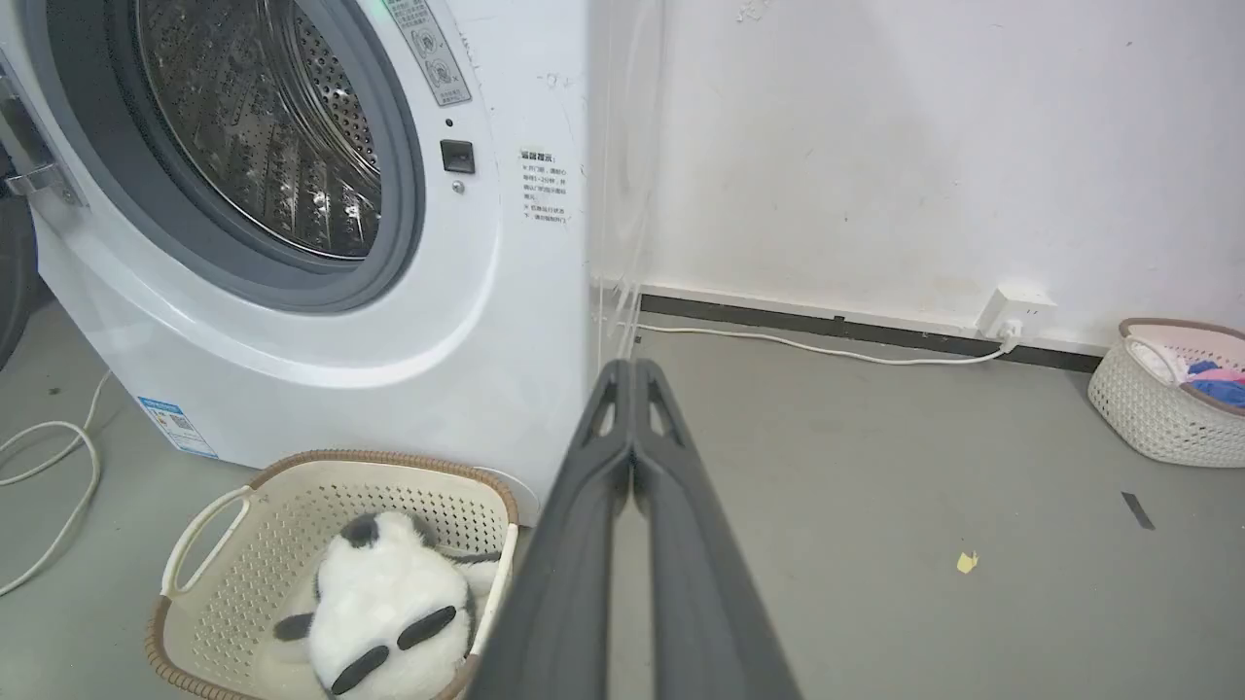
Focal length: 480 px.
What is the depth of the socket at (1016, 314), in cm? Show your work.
Physical size ≈ 11.1 cm
Edge pixels: (986, 307), (1049, 323)
Apparent size = √((1049 - 986)² + (323 - 307)²) = 65 px
Depth = focal length × physical size / apparent size = 480 × 11.1 / 65 = 82.0 cm
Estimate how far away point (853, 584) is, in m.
0.59
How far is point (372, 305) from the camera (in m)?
0.44
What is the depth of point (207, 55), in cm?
47.3
